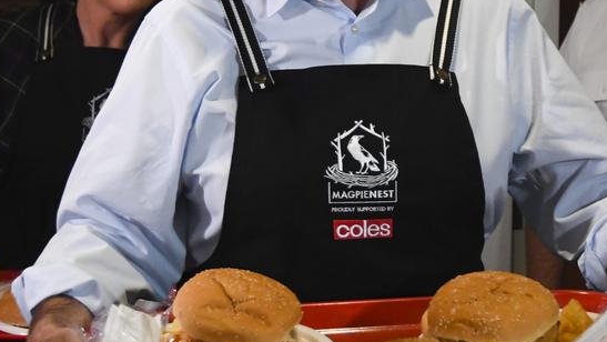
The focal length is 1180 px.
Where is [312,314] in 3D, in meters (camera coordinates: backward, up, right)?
(-1.74, -0.21, 0.01)

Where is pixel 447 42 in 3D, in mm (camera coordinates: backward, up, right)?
(-1865, 205, 231)

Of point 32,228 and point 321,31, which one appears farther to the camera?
point 32,228

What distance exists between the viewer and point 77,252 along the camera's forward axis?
1.67 metres

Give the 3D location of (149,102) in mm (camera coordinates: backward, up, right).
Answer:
(-1802, 104, -231)

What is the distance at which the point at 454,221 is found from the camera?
1828 mm

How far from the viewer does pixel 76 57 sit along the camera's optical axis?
7.53ft

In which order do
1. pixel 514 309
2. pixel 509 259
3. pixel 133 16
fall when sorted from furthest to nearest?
pixel 509 259
pixel 133 16
pixel 514 309

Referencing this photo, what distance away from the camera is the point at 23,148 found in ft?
7.52

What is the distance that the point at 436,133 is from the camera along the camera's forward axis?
1.82m

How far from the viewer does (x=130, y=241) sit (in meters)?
1.75

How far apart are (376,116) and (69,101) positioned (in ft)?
2.39

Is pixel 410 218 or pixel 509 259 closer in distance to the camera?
pixel 410 218

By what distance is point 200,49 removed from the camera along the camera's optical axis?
1811 millimetres

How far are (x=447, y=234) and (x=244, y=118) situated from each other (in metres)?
0.36

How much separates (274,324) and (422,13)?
66 cm

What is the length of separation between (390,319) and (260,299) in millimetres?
283

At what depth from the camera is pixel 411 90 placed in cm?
183

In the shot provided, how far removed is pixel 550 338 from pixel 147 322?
53cm

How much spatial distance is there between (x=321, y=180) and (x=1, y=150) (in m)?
0.82

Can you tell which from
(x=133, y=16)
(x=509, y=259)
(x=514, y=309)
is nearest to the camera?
(x=514, y=309)

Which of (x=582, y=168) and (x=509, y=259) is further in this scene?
(x=509, y=259)

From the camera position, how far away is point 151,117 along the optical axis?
1796 mm
